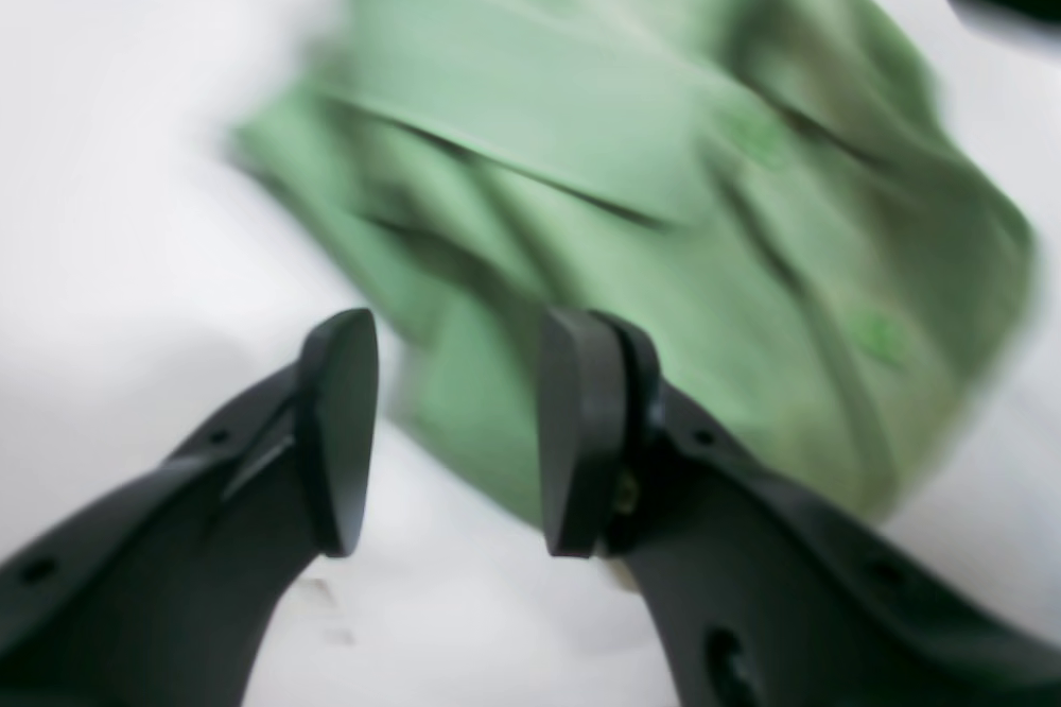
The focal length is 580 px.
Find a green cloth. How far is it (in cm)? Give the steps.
Pixel: (666, 158)
Endpoints: (334, 256), (1032, 256)
Span in pixels = 1032 - 334 = 698 px
Actual span ≈ 23.9 cm
Distance from the camera = focal length × actual span / span in pixels = 580 × 23.9 / 698 = 19.9 cm
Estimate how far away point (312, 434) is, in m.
0.09
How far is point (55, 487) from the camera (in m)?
0.19
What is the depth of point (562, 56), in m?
0.20
